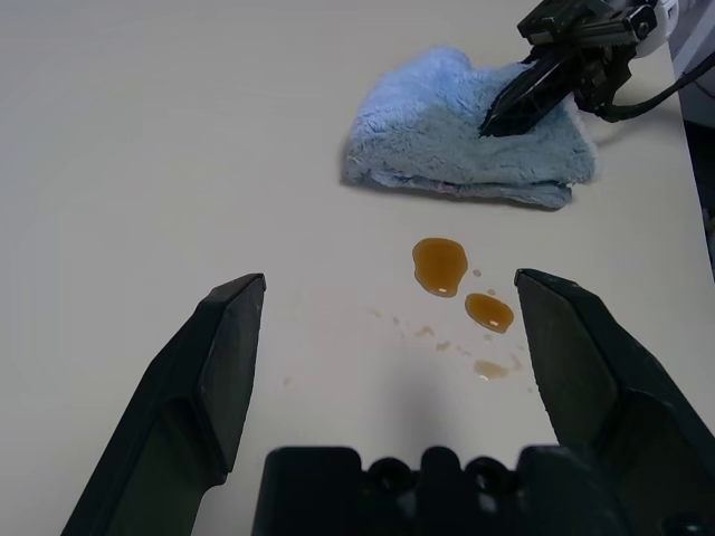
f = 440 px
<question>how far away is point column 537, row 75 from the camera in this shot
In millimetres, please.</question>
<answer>265 mm</answer>
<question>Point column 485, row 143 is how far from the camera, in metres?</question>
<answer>0.272 m</answer>
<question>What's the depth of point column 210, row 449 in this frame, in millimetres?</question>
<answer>85 mm</answer>
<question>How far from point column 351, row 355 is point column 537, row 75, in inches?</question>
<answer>8.0 in</answer>
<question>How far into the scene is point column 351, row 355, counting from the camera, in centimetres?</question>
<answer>19.1 cm</answer>
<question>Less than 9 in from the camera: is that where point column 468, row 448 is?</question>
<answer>yes</answer>
